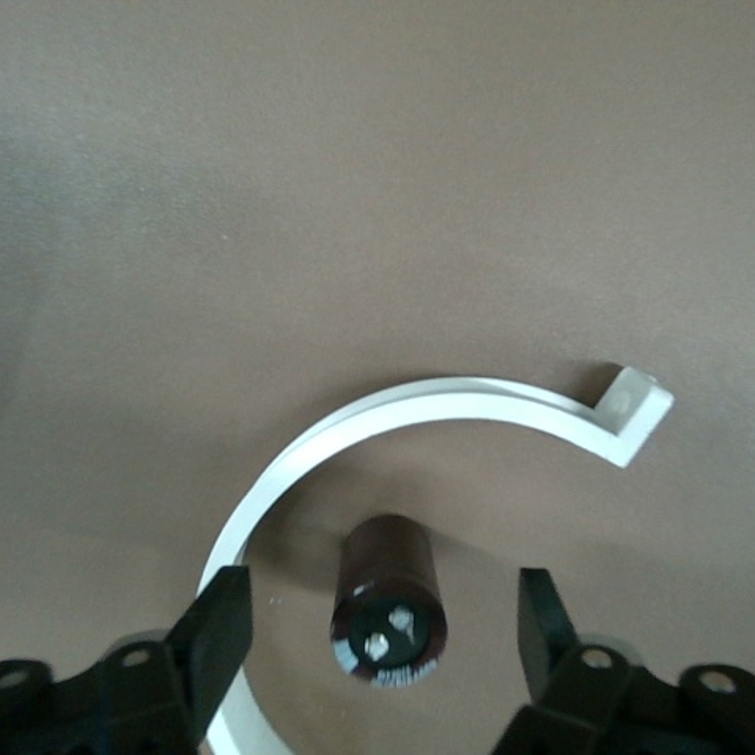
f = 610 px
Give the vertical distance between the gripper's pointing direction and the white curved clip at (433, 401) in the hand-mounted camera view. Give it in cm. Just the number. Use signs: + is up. 5.7
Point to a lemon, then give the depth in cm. Not in this picture
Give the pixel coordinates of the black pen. No black pen in this image
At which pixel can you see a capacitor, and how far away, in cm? (389, 604), 14.7 cm
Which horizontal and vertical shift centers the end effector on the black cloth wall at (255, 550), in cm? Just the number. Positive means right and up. Black cloth wall not visible
